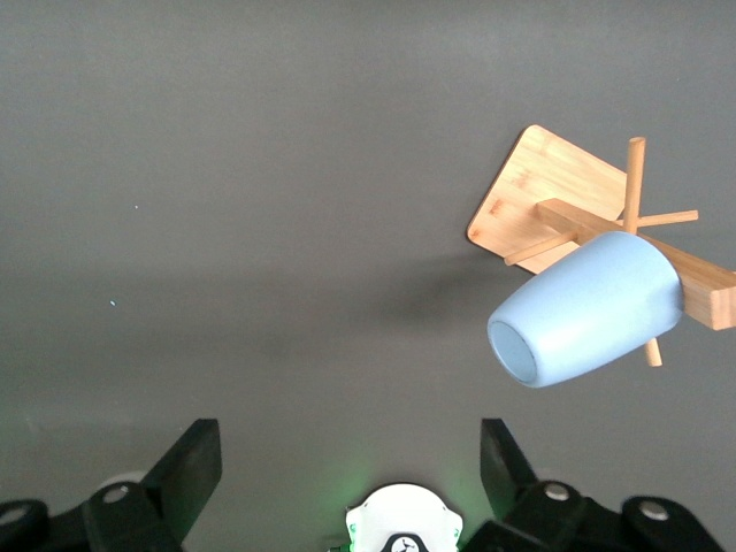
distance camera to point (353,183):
22.6 inches
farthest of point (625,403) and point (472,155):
Point (625,403)
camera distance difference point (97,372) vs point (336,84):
5.4 inches
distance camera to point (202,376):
26.4 inches
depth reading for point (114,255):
24.5 inches
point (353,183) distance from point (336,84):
4.7 inches
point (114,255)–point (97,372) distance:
7.7 inches
